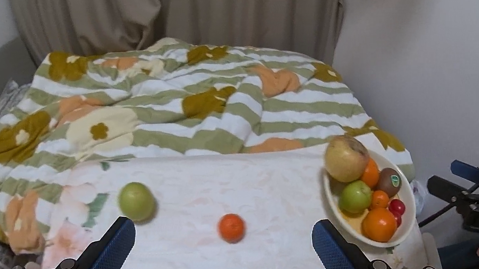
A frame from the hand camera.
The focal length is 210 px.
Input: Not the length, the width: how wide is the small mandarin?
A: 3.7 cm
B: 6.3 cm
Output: A: 3.7 cm
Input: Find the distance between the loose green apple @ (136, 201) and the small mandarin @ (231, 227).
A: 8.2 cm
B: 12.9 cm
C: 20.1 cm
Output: B: 12.9 cm
